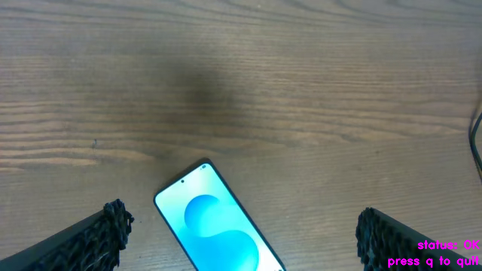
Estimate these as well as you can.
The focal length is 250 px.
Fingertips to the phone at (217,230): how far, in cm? 18.2 centimetres
